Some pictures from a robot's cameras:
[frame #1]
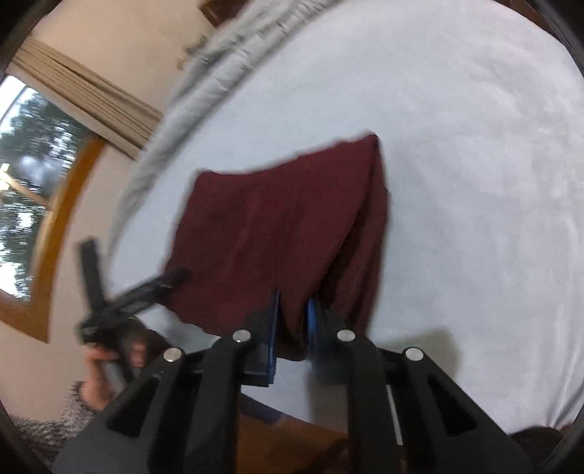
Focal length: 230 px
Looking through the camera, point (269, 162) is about 37 cm away.
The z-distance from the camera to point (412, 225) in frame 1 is 19 cm.
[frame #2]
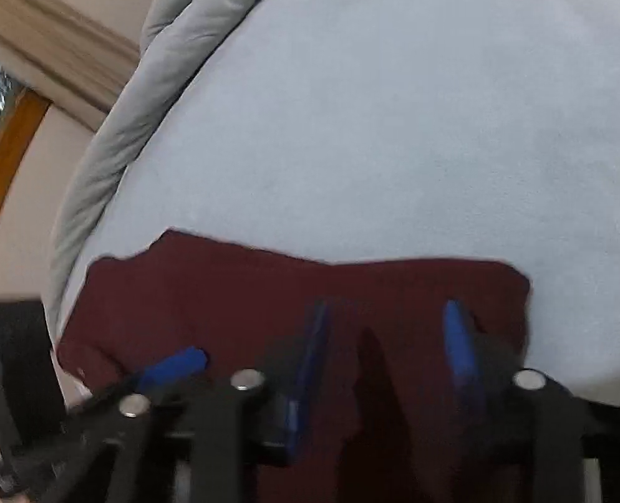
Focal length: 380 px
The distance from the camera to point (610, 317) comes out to 11 cm.
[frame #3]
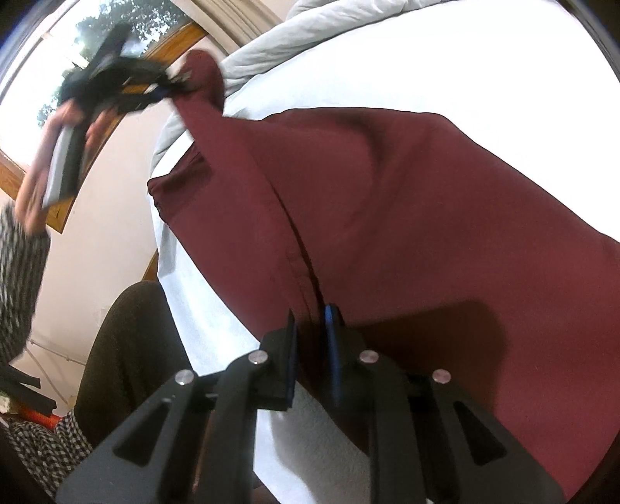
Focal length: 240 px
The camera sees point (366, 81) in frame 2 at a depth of 30 cm.
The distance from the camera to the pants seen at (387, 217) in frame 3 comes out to 13 cm.
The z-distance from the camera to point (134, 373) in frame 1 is 19 cm.
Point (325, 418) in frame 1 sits 17 cm from the camera.
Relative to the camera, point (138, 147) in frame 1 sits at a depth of 114 cm.
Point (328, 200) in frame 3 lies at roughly 15 cm from the camera.
